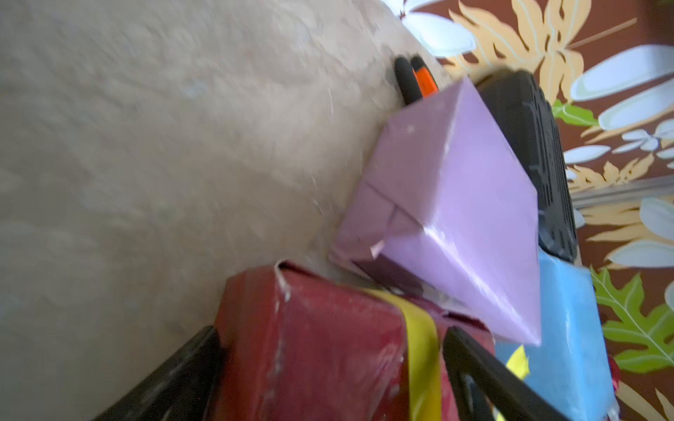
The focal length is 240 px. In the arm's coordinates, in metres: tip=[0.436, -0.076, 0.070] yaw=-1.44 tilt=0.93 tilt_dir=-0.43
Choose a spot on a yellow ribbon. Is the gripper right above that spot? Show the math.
Yellow ribbon: at (422, 334)
Where the gripper would land: (335, 341)
Error right in the picture ≈ 0.028 m
Error up in the picture ≈ 0.003 m
Picture right, in the arm's axes = (cos(yaw), sin(yaw)) = (cos(-1.44), sin(-1.44)) = (0.130, -0.991)
Picture up, in the arm's axes = (-sin(yaw), cos(yaw)) = (0.991, 0.130)
Move = error right × picture right + error up × picture up = 0.028 × (0.130, -0.991) + 0.003 × (0.991, 0.130) = (0.007, -0.027) m
Goal = tip + move = (0.436, -0.076) + (0.007, -0.027) = (0.443, -0.103) m
Length of the move = √(0.007² + (-0.027)²) = 0.028 m
Lined up (within 0.02 m)? 0.028 ≥ 0.02, so no
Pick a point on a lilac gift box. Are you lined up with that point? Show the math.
Lilac gift box: at (438, 228)
Where the gripper would land: (335, 341)
Error right in the picture ≈ 0.044 m
Error up in the picture ≈ 0.045 m
Picture right, in the arm's axes = (cos(yaw), sin(yaw)) = (cos(-1.44), sin(-1.44)) = (0.130, -0.991)
Picture up, in the arm's axes = (-sin(yaw), cos(yaw)) = (0.991, 0.130)
Move = error right × picture right + error up × picture up = 0.044 × (0.130, -0.991) + 0.045 × (0.991, 0.130) = (0.050, -0.038) m
Goal = tip + move = (0.436, -0.076) + (0.050, -0.038) = (0.486, -0.114) m
Length of the move = √(0.050² + (-0.038)²) = 0.063 m
Lined up (within 0.02 m)? 0.063 ≥ 0.02, so no
